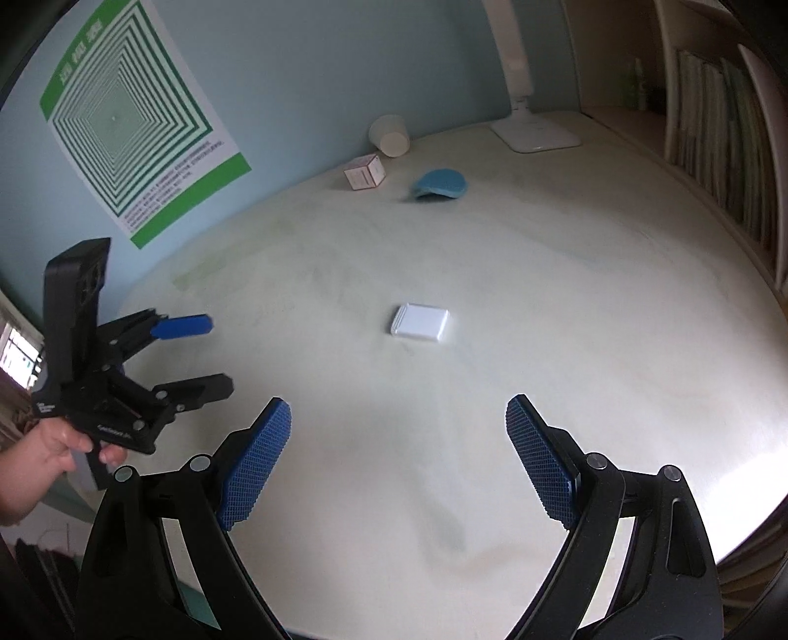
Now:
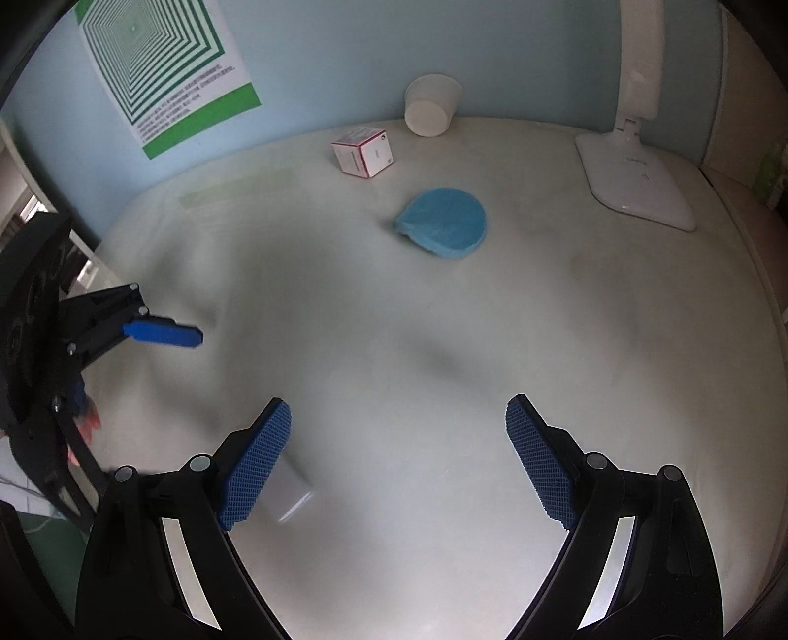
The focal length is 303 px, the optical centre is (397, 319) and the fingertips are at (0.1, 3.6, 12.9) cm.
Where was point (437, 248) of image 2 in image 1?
[449, 193]
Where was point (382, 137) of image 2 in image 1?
[376, 158]
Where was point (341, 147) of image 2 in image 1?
[352, 170]
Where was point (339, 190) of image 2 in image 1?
[358, 199]
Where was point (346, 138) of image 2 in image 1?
[353, 165]
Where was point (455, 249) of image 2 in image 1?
[457, 191]
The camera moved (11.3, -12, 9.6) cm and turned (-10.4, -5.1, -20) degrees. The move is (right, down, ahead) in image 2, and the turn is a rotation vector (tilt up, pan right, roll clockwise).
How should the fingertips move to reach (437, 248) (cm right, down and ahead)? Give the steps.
Match in image 1: (449, 193)
Lens distortion: too large to triangulate
Depth: about 19.2 cm
Right of the camera = (x - centre x) * depth / focal length = (437 - 397) * 19.2 / 303 = 2.5 cm
Down from the camera = (y - centre y) * depth / focal length = (248 - 319) * 19.2 / 303 = -4.5 cm
From the fingertips = (right, down, depth) - fingertips = (2.5, -4.5, 19.2) - (0.1, 3.6, 12.9) = (2.4, -8.1, 6.3) cm
Would the fingertips close on that exact spot? no
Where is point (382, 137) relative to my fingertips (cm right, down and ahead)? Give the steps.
Match in image 1: (376, 158)
Lens distortion: too large to triangulate
Depth: about 25.2 cm
Right of the camera: about -1.5 cm
Down from the camera: about -17.5 cm
From the fingertips = (right, down, depth) - fingertips = (-1.5, -17.5, 25.2) - (0.1, 3.6, 12.9) = (-1.6, -21.1, 12.3) cm
Would the fingertips close on that exact spot? no
